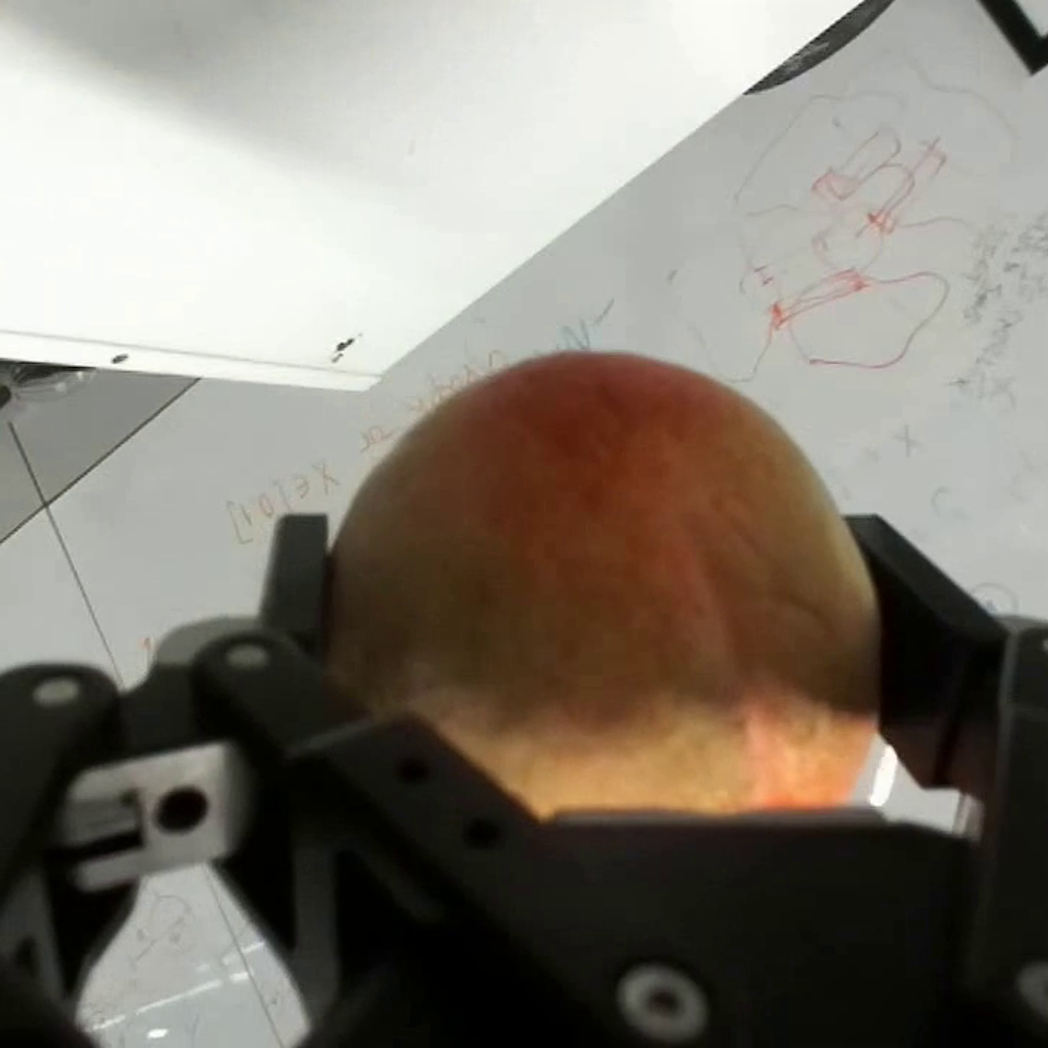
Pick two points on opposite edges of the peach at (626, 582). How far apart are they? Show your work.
Real size ~ 7.2 cm
Endpoints: (332, 587), (871, 578)
Apparent size = sqrt((871 - 332)**2 + (587 - 578)**2) = 539 px
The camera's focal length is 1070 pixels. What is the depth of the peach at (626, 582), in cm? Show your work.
Depth = focal length * real size / apparent size = 1070 * 7.2 / 539 = 14.3 cm
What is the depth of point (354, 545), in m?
0.15
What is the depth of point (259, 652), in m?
0.12
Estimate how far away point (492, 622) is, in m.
0.13
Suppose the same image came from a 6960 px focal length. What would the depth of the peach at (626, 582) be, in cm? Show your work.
Depth = focal length * real size / apparent size = 6960 * 7.2 / 539 = 93.0 cm
